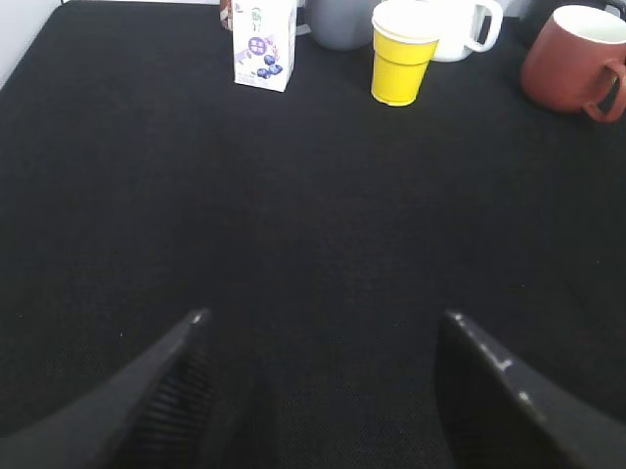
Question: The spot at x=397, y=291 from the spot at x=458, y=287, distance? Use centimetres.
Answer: About 4.5 cm.

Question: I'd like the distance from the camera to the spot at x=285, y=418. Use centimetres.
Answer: Roughly 28.0 cm.

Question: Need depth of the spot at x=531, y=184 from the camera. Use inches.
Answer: Estimated at 16.9 in.

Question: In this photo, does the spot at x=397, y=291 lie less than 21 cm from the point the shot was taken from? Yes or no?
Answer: no

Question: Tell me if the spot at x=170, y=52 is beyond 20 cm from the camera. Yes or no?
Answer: yes

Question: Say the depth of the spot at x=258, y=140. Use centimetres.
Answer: Maybe 45.1 cm.

